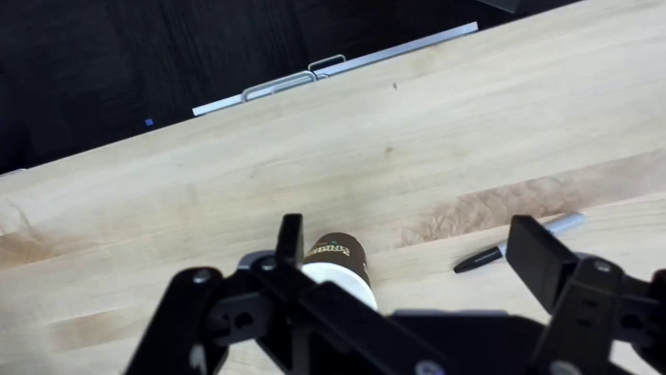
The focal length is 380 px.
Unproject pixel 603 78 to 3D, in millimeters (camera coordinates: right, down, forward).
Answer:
(247, -101, 352)

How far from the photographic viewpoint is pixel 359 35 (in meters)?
1.234

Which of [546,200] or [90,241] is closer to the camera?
[546,200]

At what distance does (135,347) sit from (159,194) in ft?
0.708

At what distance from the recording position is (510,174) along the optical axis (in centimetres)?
38.4

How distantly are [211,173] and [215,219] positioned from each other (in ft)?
0.176

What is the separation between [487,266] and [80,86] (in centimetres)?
154.6

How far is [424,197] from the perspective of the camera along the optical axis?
400mm

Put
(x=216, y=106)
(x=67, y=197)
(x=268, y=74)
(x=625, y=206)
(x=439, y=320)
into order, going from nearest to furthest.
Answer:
1. (x=439, y=320)
2. (x=625, y=206)
3. (x=67, y=197)
4. (x=216, y=106)
5. (x=268, y=74)

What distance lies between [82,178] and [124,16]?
3.728 ft

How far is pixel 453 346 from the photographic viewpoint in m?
0.085

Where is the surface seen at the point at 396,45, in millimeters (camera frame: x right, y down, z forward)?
(194, -461, 1225)

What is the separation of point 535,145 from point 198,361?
377 millimetres

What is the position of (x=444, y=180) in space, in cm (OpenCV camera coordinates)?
(11.2, -0.9, 39.3)

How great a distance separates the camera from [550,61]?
13.95 inches

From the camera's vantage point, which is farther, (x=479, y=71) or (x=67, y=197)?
(x=67, y=197)

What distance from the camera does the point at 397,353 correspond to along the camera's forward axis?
7.3 centimetres

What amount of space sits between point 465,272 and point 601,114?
0.201 metres

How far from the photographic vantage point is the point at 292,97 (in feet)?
1.286

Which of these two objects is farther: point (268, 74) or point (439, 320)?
point (268, 74)

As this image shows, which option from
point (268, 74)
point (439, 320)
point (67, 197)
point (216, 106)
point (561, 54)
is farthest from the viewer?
point (268, 74)

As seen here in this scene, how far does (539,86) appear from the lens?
0.361 m

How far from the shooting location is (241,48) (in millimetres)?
1291
